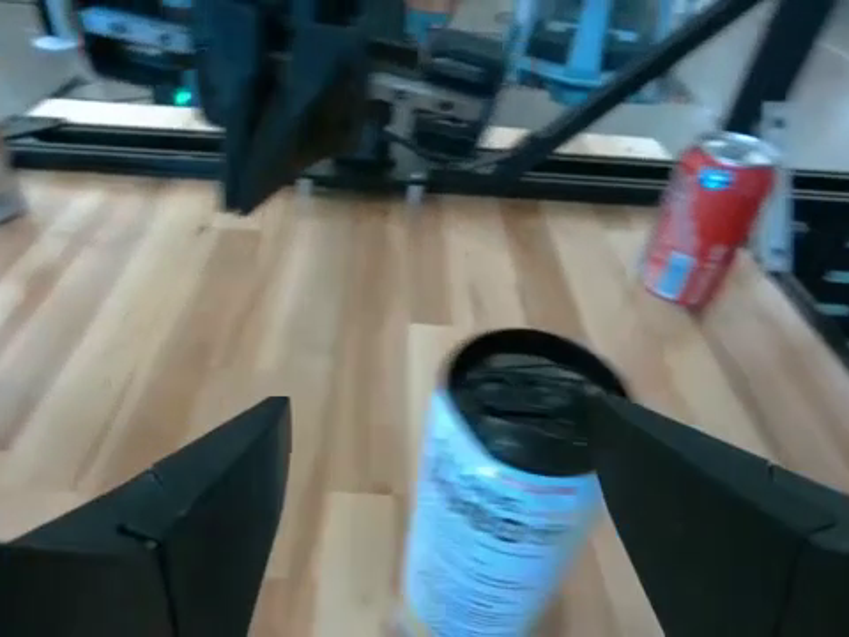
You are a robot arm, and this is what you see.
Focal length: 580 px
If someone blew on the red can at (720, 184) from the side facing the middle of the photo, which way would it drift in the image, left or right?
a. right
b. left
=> a. right
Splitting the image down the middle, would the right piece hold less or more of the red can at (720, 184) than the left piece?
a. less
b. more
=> b. more
